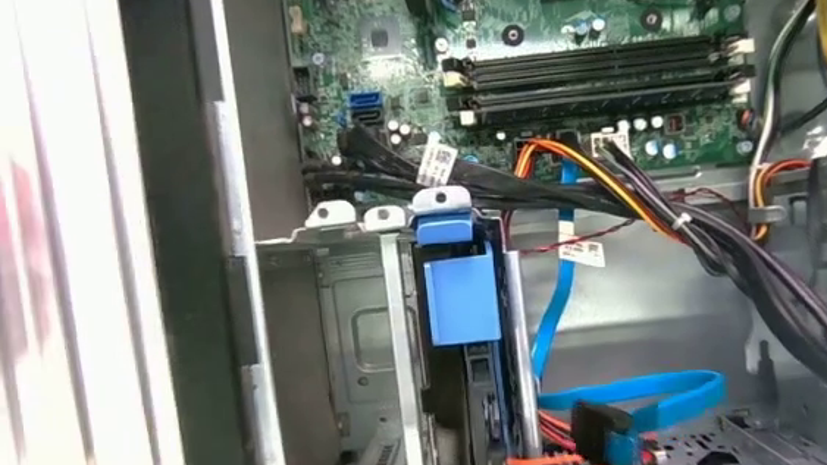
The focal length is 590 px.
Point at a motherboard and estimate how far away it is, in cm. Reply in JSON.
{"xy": [481, 33], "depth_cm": 31.2}
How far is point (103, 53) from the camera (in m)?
0.158
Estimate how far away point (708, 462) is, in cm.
29.0
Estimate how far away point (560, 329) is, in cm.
33.6
